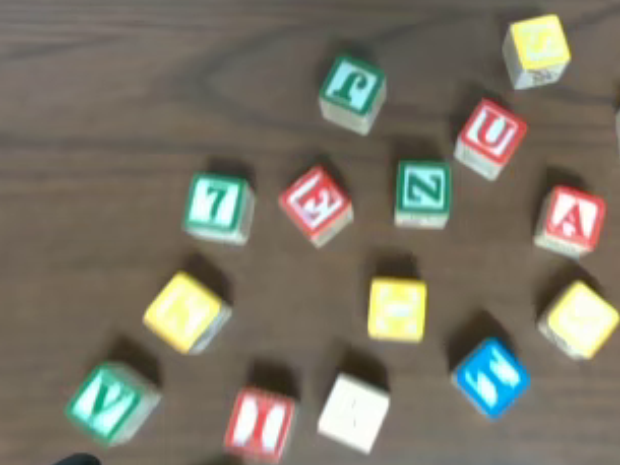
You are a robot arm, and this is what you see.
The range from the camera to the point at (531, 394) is 36 cm.
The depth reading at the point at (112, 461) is 38 cm.
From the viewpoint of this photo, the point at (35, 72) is 44 cm away.
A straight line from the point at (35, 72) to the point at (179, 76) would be 9 cm long.
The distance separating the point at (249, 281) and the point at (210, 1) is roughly 18 cm.
